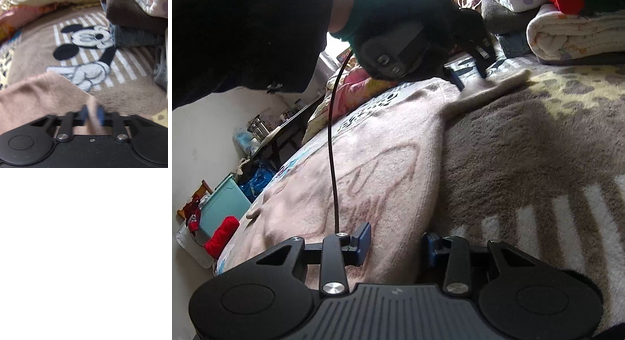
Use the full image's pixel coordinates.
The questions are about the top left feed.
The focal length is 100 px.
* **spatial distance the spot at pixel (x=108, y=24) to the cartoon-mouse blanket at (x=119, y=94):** 19.9 centimetres.
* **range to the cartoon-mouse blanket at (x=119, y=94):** 16.3 centimetres.
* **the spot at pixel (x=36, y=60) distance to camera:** 24.0 centimetres.
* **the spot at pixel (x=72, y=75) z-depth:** 19.7 centimetres.
